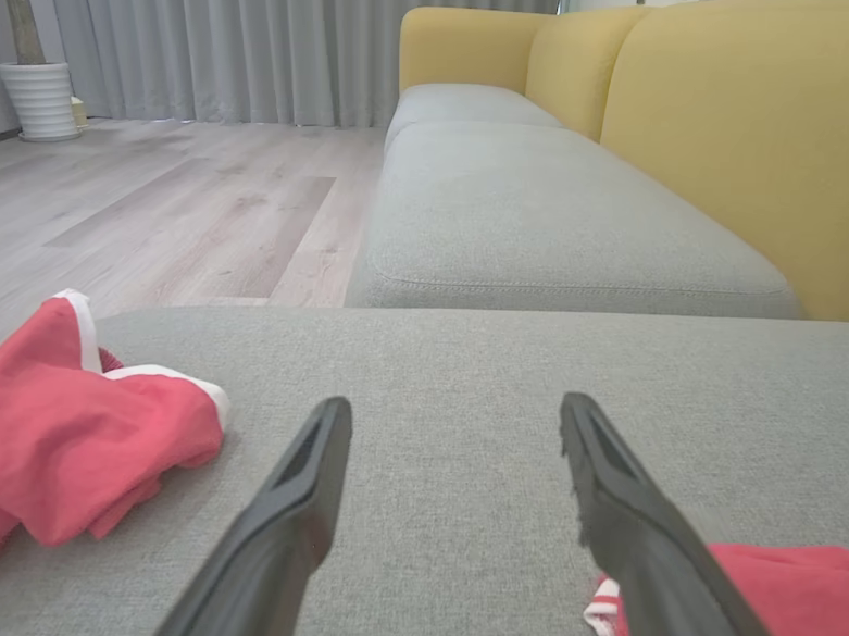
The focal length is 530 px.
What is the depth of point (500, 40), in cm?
252.5
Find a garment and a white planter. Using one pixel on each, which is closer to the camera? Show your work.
Garment: pixel (39, 449), depth: about 21.8 cm
White planter: pixel (39, 83), depth: about 262.3 cm
Compare the depths: 21.8 < 262.3
Answer: garment
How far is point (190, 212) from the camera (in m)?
1.832
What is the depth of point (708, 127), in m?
0.960
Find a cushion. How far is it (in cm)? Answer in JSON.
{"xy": [522, 224], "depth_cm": 69.8}
